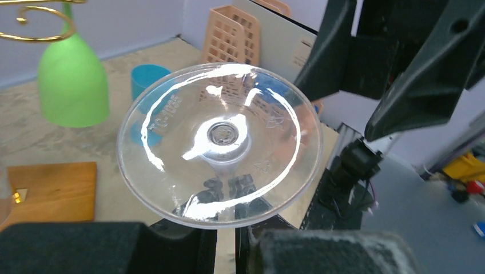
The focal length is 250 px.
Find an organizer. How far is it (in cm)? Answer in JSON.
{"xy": [233, 31], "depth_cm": 50.2}
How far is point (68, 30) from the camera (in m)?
0.280
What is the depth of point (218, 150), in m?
0.083
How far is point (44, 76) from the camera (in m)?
0.287
